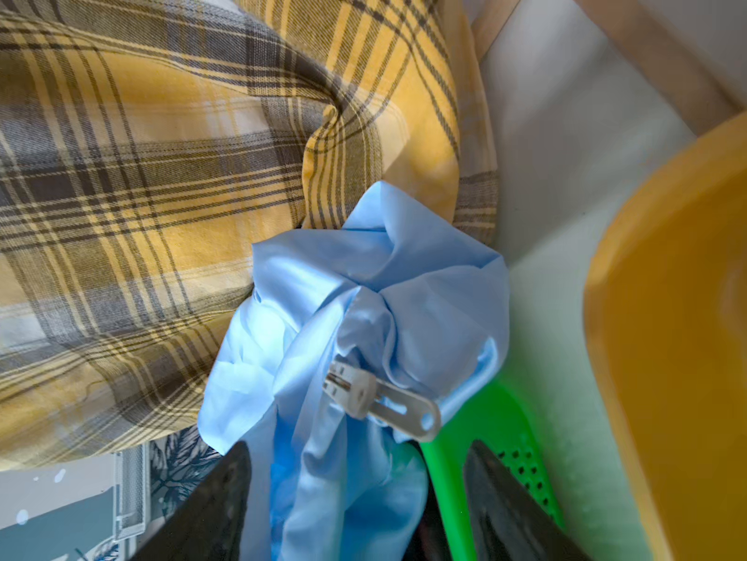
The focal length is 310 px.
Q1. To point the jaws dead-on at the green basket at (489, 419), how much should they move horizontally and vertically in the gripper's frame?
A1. To center the green basket at (489, 419) on the tool axis, the gripper moves 2.9 inches to the right and 2.3 inches down.

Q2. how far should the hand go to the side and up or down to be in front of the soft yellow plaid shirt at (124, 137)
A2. Move 6.4 inches to the left and 2.8 inches up.

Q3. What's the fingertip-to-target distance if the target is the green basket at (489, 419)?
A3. The green basket at (489, 419) is 4.5 inches away.

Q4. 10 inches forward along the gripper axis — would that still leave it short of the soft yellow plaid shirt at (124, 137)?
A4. No

